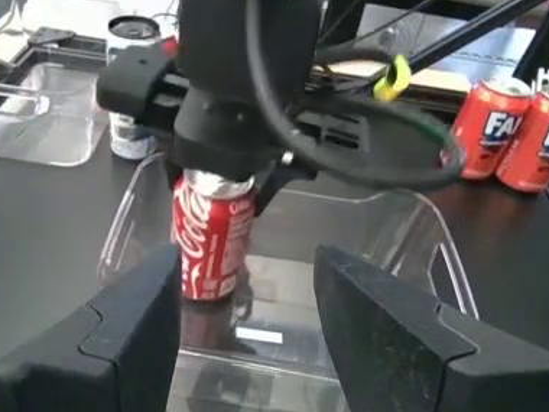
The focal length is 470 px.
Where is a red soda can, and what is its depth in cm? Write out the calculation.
Position in the image: (213, 242)
Edges: (172, 233), (250, 239)
Size in the image = sqrt((250 - 172)^2 + (239 - 233)^2) = 78 px
Actual size ≈ 6.3 cm
Distance from the camera = focal length * actual size / size in the image = 470 * 6.3 / 78 = 38.0 cm
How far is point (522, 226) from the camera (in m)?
0.54
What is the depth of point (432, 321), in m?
0.07
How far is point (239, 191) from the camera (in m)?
0.34
